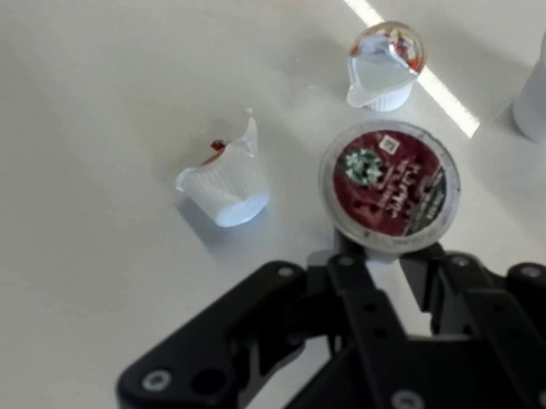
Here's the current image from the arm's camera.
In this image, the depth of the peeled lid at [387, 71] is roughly 7.0 inches.
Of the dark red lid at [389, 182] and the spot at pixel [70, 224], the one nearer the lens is the dark red lid at [389, 182].
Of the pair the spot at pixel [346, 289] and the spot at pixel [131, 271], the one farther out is the spot at pixel [131, 271].
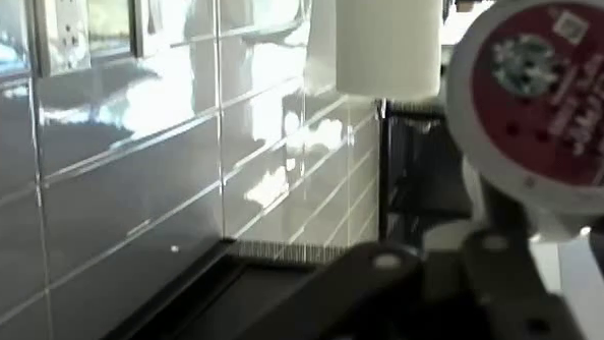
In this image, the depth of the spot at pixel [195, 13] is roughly 37.8 inches.
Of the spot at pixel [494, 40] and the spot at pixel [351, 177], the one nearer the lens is the spot at pixel [494, 40].
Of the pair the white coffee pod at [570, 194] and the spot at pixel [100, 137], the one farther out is the spot at pixel [100, 137].
